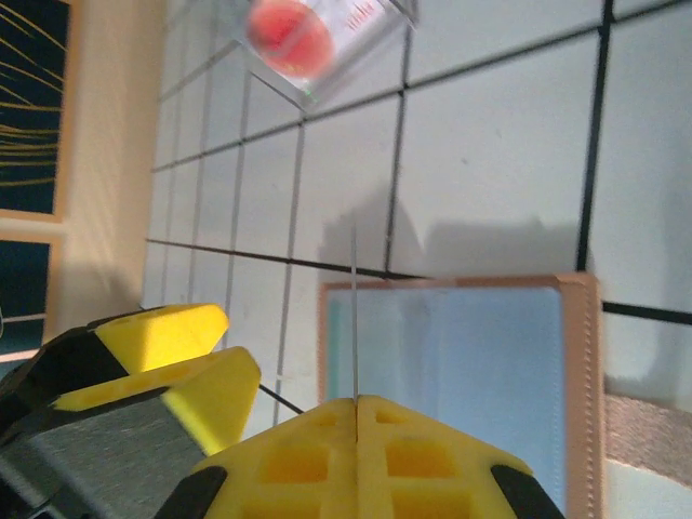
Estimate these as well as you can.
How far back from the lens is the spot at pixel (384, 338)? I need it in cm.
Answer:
I'd say 21.5 centimeters.
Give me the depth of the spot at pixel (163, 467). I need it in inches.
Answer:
Approximately 5.1 inches.
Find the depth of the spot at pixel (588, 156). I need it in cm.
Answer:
That's 15.3 centimeters.
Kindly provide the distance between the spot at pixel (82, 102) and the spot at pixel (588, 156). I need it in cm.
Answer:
Around 71.2 centimeters, point to point.
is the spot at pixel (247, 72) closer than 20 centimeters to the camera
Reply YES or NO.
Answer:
NO
